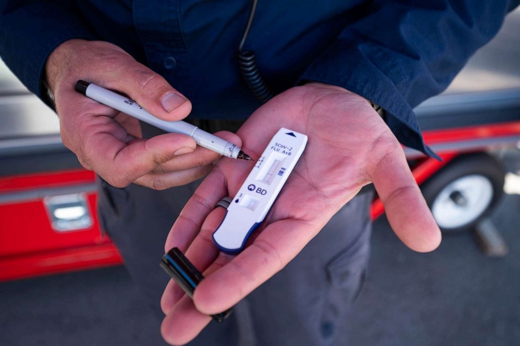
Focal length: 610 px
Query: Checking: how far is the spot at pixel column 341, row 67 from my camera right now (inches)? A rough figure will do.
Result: 15in from the camera.
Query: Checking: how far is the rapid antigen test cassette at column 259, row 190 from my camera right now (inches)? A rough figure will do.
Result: 15in from the camera.
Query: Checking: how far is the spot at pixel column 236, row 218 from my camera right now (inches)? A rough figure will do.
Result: 15in from the camera.
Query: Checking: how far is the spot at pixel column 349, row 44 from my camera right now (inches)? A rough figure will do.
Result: 16in from the camera.
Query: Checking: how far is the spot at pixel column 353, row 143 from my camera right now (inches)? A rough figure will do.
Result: 15in from the camera.
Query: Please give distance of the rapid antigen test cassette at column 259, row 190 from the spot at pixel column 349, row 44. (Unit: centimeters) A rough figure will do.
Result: Looks like 11cm.
